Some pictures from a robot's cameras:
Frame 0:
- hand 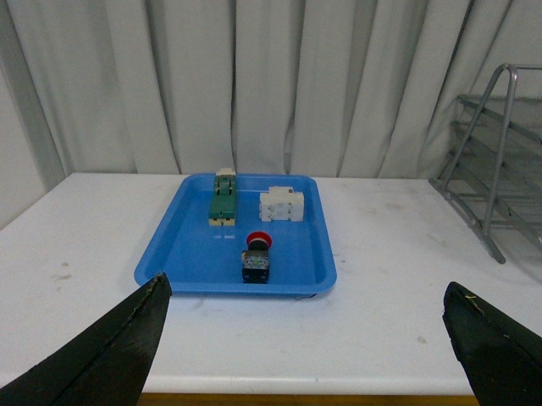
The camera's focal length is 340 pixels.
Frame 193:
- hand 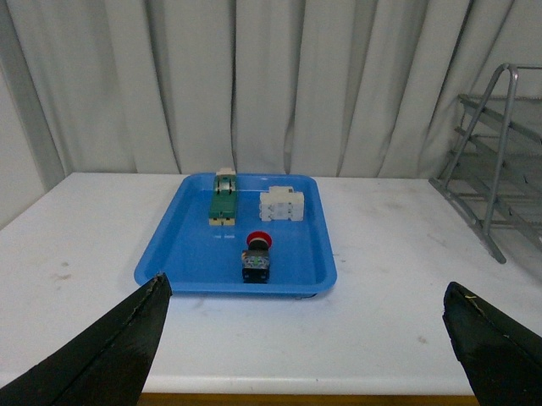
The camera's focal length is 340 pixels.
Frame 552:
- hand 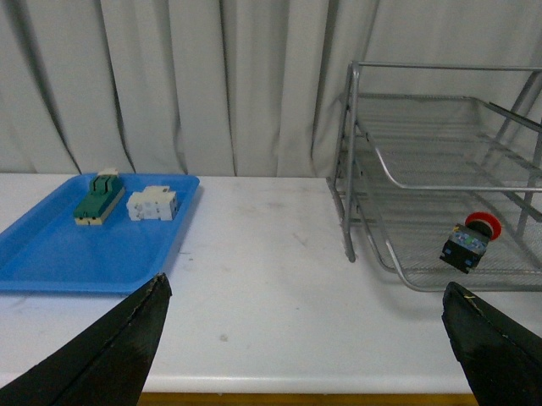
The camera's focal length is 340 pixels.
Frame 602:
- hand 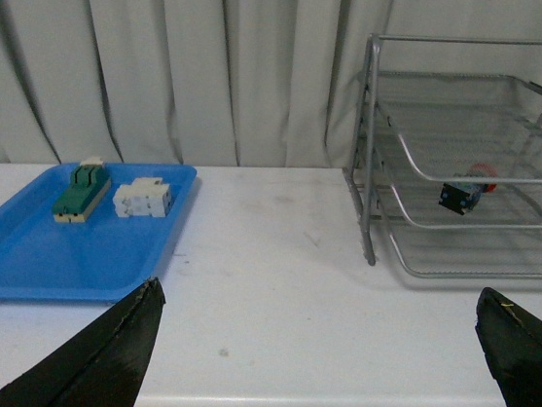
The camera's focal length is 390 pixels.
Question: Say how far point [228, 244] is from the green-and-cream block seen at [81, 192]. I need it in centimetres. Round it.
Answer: 25 centimetres

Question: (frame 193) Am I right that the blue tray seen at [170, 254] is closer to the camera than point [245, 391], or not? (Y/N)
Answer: N

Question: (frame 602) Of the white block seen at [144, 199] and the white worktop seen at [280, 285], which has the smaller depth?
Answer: the white worktop

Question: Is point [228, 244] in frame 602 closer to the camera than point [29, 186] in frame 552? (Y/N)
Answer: Y

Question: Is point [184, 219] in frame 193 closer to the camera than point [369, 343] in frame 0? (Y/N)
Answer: N

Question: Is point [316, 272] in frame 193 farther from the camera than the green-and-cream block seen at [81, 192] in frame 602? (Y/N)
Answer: N

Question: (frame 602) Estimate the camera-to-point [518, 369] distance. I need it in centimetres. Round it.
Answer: 8 centimetres

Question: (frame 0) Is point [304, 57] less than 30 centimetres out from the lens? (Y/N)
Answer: N

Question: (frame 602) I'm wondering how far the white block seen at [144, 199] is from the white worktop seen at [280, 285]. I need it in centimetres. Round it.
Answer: 25 centimetres

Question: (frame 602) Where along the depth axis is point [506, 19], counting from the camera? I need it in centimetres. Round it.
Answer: 60 centimetres

